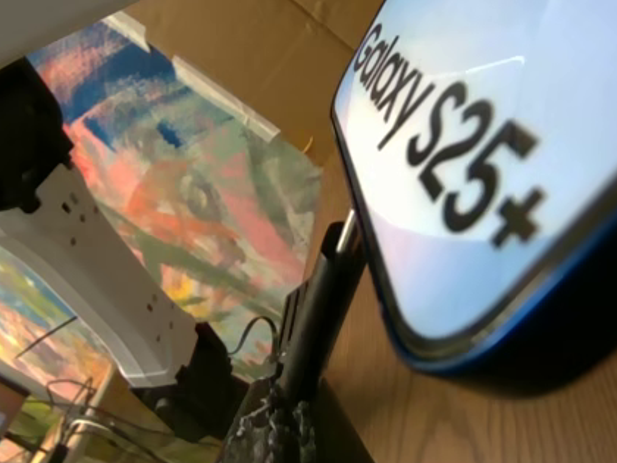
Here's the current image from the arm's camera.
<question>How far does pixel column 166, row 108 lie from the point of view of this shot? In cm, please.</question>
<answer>94.1</answer>
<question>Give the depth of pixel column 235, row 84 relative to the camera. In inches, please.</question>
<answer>34.5</answer>
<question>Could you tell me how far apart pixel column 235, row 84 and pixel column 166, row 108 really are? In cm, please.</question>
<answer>16.5</answer>
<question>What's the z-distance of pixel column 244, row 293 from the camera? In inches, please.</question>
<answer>49.8</answer>
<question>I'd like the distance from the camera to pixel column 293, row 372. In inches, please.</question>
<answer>3.3</answer>
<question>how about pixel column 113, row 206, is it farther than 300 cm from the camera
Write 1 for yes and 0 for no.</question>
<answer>0</answer>
